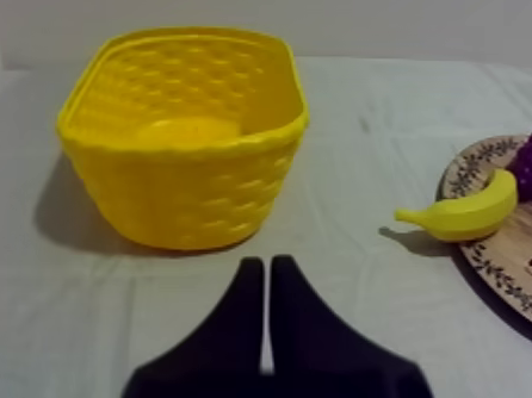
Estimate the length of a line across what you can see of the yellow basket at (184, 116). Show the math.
Physical size ≈ 17.1 cm
Edges: (61, 138), (299, 138)
Apparent size = 299 − 61 = 238 px
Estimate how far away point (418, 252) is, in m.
0.39
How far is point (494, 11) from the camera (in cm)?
66.6
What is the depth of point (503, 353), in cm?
29.7
